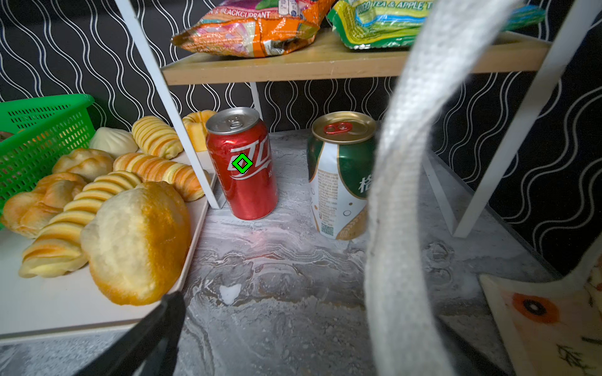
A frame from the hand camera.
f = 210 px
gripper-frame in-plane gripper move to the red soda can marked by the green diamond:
4.5 cm left; 1.0 cm up
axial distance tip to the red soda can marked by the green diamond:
13.1 cm
